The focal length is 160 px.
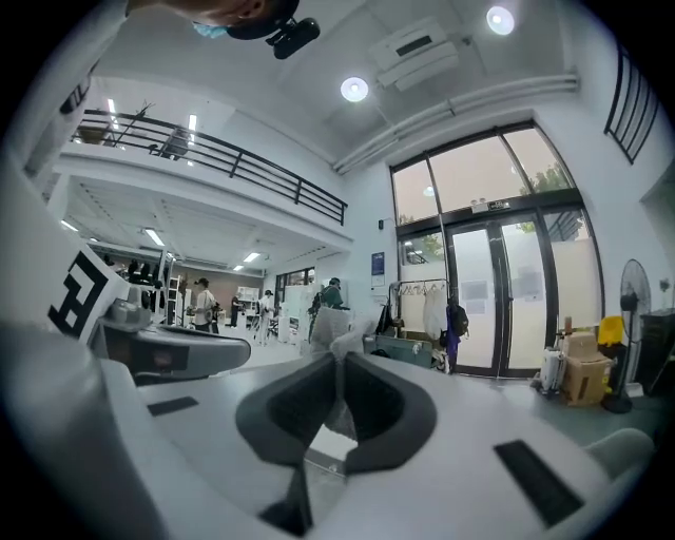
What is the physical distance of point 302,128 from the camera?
292.2 cm

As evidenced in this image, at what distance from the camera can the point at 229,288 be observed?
18.102ft

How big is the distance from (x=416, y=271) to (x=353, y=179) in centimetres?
295.6

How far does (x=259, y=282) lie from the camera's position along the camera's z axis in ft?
19.234

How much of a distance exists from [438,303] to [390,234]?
155.6cm

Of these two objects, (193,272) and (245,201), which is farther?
(193,272)

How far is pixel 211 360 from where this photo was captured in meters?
0.105

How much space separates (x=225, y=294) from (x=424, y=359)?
668.0 cm

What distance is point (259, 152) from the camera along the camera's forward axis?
2.457 m

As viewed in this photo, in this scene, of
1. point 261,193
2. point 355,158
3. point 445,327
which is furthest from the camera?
point 355,158

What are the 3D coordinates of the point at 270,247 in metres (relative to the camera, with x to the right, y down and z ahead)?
(-2.001, -0.779, 4.265)

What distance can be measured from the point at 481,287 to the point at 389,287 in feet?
4.924

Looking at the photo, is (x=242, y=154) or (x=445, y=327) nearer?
(x=445, y=327)

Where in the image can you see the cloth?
(340, 336)

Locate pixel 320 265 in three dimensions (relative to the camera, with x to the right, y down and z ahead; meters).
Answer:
(-0.581, -0.263, 4.379)

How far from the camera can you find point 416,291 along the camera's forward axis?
2481mm

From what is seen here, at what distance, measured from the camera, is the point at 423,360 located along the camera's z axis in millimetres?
1817

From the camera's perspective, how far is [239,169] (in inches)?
87.28
